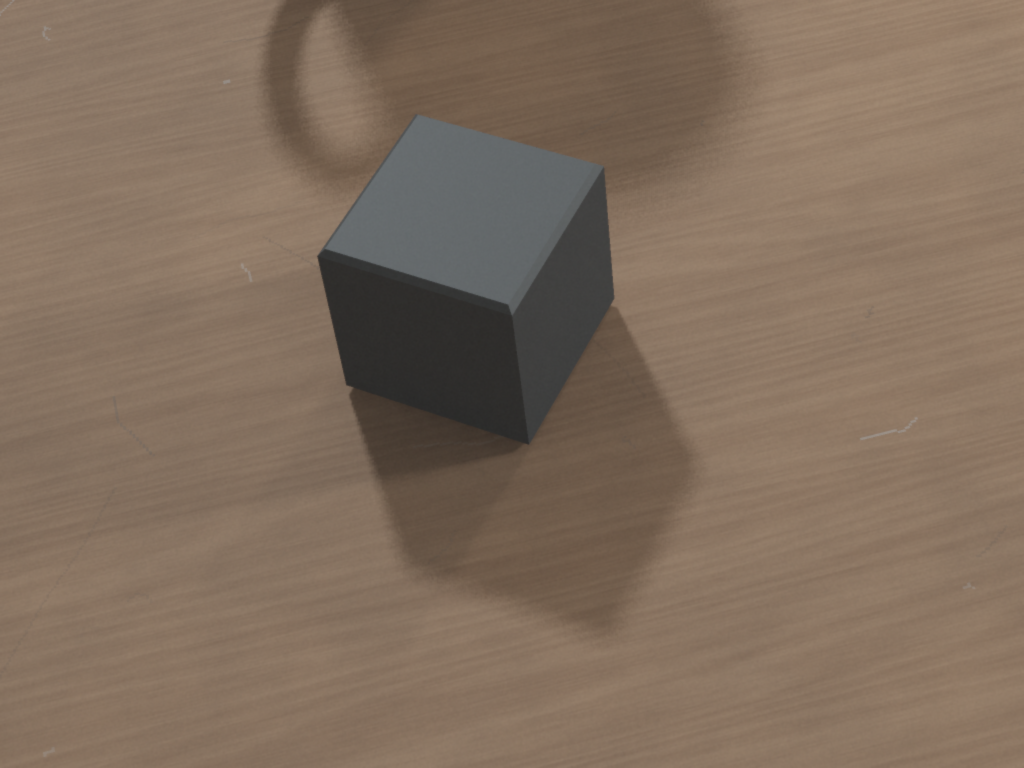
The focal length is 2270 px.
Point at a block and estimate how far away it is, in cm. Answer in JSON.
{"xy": [470, 276], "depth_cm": 49.1}
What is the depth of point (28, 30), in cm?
62.9
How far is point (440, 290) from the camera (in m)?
0.490
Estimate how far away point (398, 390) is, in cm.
52.7
